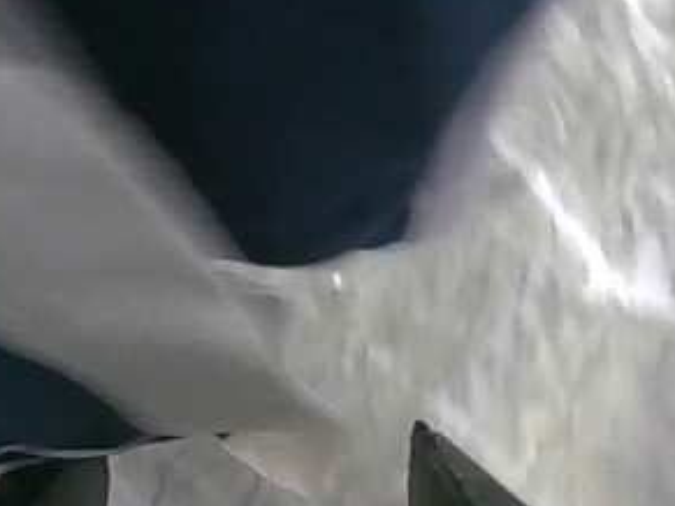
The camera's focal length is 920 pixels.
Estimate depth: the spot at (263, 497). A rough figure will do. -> 250 mm
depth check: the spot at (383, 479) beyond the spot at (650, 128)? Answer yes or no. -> no
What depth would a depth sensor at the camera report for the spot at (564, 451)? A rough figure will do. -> 270 mm
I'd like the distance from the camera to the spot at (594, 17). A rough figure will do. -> 313 mm
